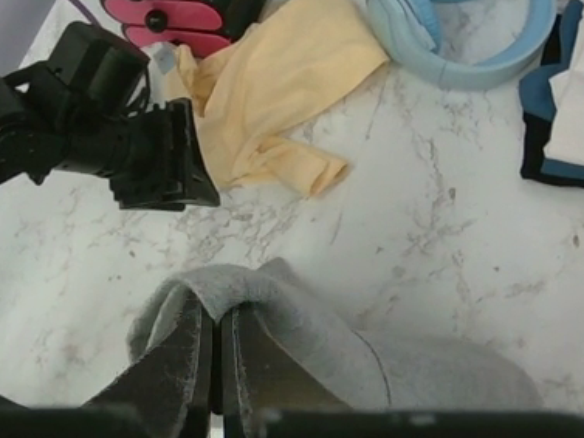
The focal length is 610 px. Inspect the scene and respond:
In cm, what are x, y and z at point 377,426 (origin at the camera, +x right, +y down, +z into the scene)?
(0.5, 1.2, 3.4)

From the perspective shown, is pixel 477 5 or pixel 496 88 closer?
pixel 496 88

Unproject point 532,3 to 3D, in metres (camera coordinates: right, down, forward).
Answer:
(0.274, -0.248, 0.723)

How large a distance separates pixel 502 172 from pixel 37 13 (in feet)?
2.647

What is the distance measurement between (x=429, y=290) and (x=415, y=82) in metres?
0.260

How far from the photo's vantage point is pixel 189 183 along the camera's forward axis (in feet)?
1.896

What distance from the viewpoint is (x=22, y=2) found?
976mm

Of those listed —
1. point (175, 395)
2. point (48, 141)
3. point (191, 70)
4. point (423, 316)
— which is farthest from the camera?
point (191, 70)

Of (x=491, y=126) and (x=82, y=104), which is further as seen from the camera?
(x=491, y=126)

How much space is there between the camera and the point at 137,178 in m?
0.557

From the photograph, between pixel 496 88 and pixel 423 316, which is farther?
pixel 496 88

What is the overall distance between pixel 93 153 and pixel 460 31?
49.4 cm

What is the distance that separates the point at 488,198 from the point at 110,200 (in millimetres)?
464

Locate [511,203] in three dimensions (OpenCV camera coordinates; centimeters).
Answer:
(22.9, -1.6, 66.4)

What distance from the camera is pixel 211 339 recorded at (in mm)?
106

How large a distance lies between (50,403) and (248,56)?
1.603 feet

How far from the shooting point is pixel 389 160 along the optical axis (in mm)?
717

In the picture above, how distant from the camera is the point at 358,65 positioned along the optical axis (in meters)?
0.738

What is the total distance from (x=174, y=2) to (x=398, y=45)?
0.276 meters

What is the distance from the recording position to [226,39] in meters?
0.771

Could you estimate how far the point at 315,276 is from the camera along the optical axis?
0.681 metres

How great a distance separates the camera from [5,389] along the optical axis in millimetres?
713

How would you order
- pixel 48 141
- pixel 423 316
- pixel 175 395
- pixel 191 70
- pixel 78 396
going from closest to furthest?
pixel 175 395 → pixel 48 141 → pixel 423 316 → pixel 78 396 → pixel 191 70
